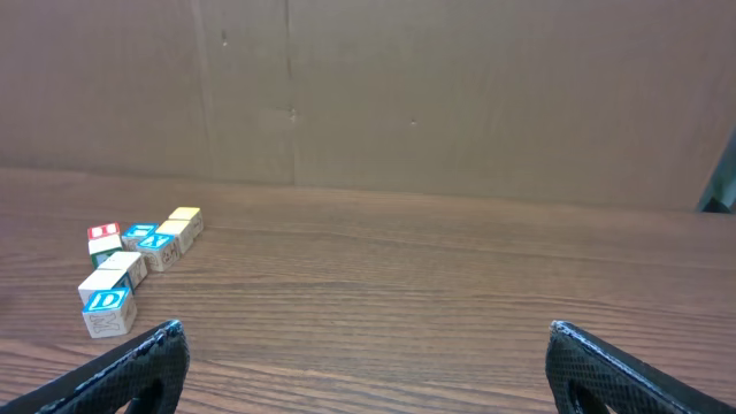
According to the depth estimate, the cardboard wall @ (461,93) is 0.56 meters from the camera.
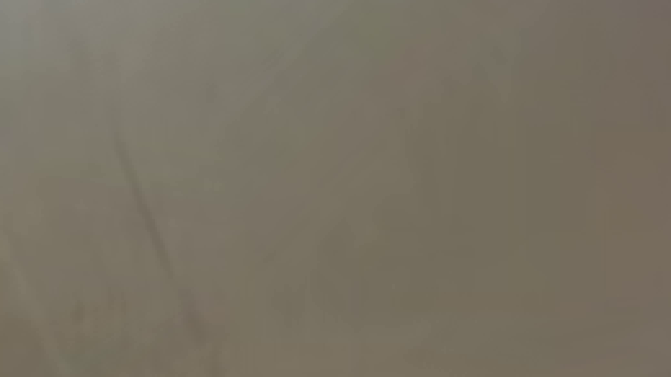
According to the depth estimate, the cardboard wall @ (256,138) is 0.70 meters from the camera.
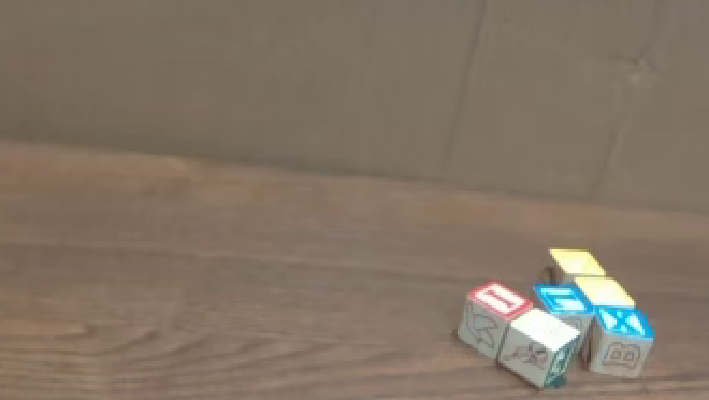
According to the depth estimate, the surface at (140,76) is 0.58 meters from the camera.
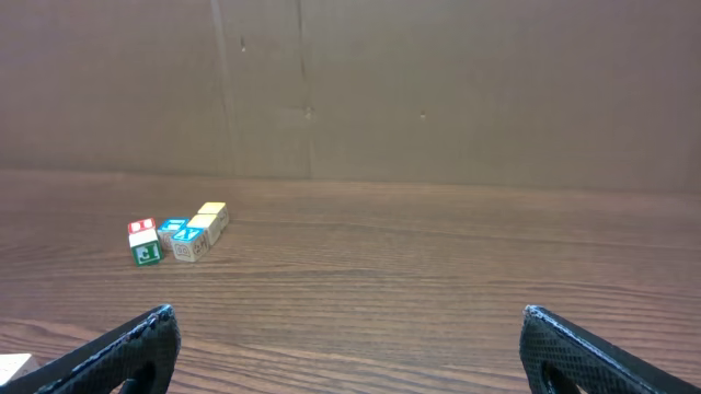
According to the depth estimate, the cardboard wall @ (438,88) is 0.55 meters from the camera.
